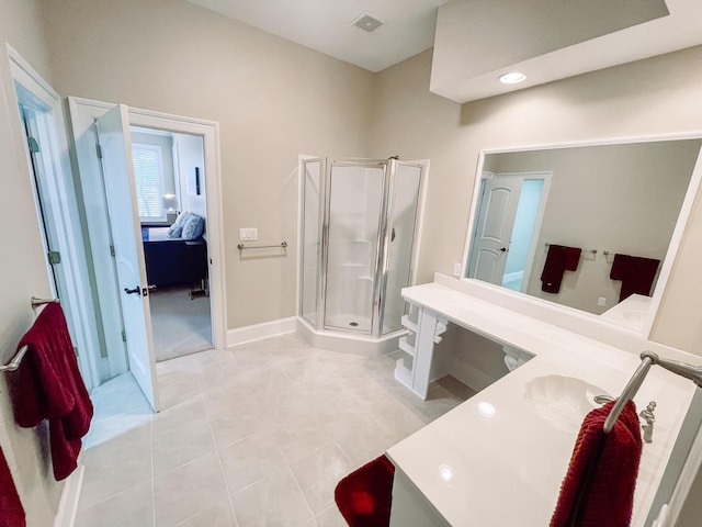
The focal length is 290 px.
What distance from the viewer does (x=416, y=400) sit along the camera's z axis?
2.29m

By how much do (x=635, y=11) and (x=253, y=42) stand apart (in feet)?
8.34

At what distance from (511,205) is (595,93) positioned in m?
0.75

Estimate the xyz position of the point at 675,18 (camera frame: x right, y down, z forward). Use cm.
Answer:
(130, -99, 115)

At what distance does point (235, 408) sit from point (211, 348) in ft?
3.14

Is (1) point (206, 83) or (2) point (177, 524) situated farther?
(1) point (206, 83)

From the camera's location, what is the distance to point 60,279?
1938 millimetres

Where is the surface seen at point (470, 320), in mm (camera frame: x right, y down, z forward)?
(795, 377, 1907)

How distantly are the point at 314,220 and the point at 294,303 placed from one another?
994 mm

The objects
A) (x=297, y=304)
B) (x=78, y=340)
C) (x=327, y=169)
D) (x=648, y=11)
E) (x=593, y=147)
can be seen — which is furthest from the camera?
(x=297, y=304)

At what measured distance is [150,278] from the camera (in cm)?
413

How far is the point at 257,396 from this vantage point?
224 cm

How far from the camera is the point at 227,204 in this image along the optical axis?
8.60 feet

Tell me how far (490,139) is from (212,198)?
7.66ft

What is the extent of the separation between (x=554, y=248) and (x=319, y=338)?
7.09ft

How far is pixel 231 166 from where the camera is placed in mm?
2576

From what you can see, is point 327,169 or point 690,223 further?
point 327,169

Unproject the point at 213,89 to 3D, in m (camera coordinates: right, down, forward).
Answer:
(-1.14, -1.44, 2.37)

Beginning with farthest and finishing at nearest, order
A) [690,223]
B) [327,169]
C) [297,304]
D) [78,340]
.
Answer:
[297,304]
[327,169]
[78,340]
[690,223]

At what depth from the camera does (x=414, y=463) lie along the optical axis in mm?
836

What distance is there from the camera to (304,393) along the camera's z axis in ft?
7.55

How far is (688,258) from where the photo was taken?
1397 millimetres

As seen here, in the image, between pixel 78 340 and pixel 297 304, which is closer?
pixel 78 340
